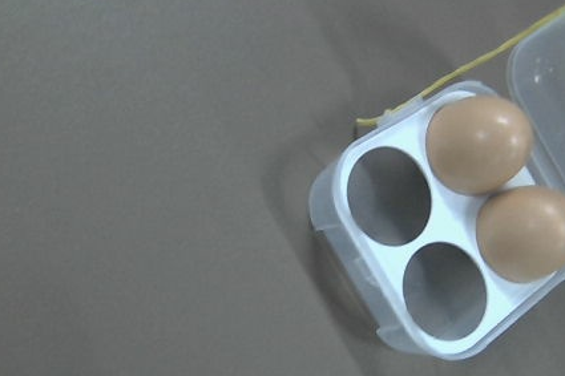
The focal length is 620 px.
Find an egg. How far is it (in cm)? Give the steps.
Pixel: (479, 140)
Edges: (429, 157), (532, 131)
Apparent size = sqrt((532 - 429)**2 + (157 - 131)**2) = 106 px
Physical size ~ 4.3 cm
Depth = focal length * physical size / apparent size = 620 * 4.3 / 106 = 25.2 cm
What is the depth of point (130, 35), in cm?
26.1
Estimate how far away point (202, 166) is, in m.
0.263
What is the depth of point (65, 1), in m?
0.252
